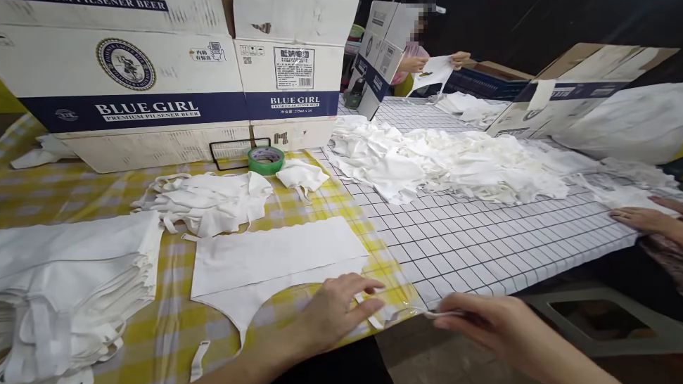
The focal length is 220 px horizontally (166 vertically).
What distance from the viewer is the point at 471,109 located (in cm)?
128.6

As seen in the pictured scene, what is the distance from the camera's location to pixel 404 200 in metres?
0.63

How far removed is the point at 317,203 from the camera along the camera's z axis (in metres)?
0.55

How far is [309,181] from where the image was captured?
57.0cm

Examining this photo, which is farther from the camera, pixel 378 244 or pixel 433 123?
pixel 433 123

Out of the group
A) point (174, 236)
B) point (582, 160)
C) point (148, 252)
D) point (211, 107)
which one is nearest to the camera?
point (148, 252)

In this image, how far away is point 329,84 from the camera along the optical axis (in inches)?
21.06

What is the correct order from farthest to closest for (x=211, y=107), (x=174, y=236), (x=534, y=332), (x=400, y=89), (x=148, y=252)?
(x=400, y=89) > (x=211, y=107) > (x=174, y=236) > (x=148, y=252) > (x=534, y=332)

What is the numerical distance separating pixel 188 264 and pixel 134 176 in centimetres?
33.2

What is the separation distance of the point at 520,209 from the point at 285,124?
0.77m

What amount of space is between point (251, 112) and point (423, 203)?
1.778ft

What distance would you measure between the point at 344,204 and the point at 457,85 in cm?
219.9

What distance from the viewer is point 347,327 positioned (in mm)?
263

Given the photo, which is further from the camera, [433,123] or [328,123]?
[433,123]

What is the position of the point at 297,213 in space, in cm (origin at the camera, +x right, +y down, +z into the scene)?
(-10.6, 6.4, 50.8)

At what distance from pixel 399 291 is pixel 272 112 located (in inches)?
22.89

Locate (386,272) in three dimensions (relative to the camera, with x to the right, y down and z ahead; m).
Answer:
(0.083, 0.208, 0.455)

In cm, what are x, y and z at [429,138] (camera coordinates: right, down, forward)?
(28.8, -24.0, 77.0)

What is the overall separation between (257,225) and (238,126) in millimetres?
318

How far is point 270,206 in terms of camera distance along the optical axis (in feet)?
1.67

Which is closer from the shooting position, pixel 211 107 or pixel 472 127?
pixel 211 107

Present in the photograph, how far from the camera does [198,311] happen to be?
1.068ft

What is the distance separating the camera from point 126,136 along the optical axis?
418 millimetres
